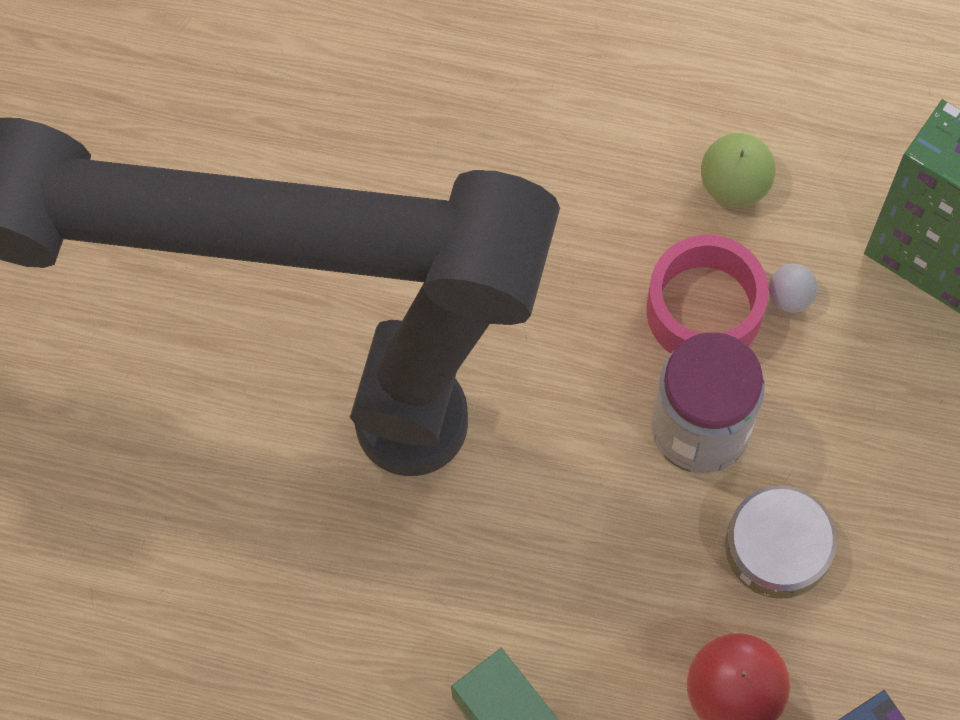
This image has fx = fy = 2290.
Tell me how far into the scene the ball at <793, 288> sits, measured from the camera. Tell me briefly.
1.85 m.
camera to pixel <27, 270> distance pls
Tell me briefly.
That's 1.91 m.
At what distance from the camera does the jar at <707, 402> appear? Tell me briefly.
I'd estimate 1.73 m.
How far is the can at <780, 542> from where the picture was taken? Tell me briefly.
It's 1.79 m away.
